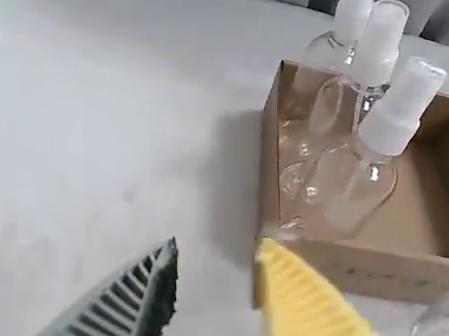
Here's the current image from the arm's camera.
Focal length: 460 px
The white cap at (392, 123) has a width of 18 mm.
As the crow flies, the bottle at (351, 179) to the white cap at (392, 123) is 40 mm.
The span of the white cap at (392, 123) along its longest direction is 45 mm.
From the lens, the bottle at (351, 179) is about 235 mm away.
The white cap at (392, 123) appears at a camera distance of 207 mm.
